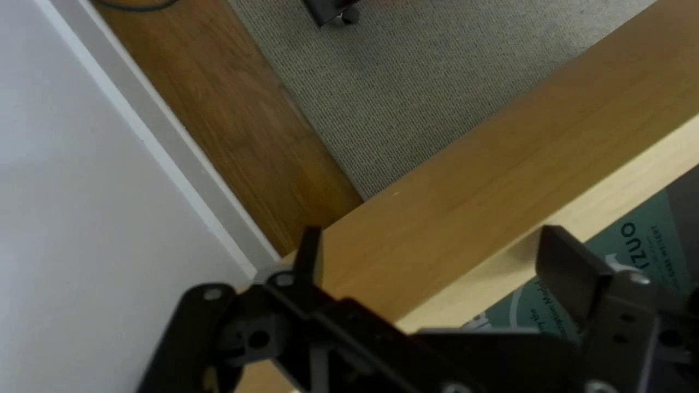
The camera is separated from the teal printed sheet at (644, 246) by 35.8 cm.
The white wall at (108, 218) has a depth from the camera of 49.2 cm.
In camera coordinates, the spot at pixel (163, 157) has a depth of 68.9 cm.
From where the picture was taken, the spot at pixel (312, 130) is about 85.9 cm away.
